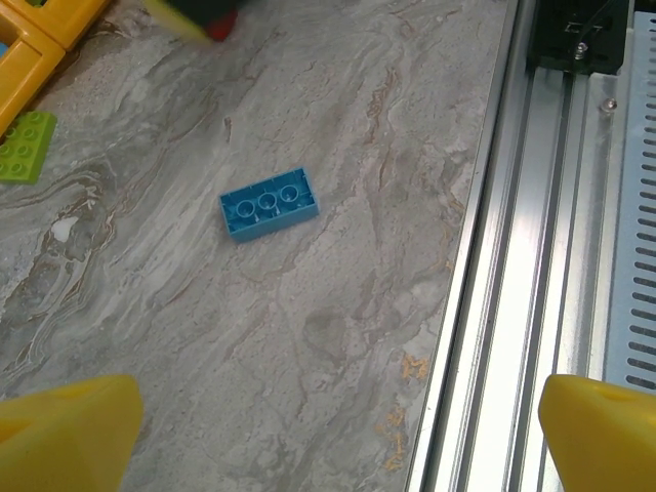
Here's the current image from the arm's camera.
In order to be centred horizontally, the lime green lego at [24, 149] would have to be shifted to the right.
In image terms, to be aligned with the gripper, the light blue studded plastic brick at [279, 202] must travel to the right.
On the horizontal axis of the image, the gripper is positioned relative to the orange container at [33, 55] on the right.
Sliding the light blue studded plastic brick at [279, 202] over to the orange container at [33, 55] would move it in the image in this vertical direction: up.
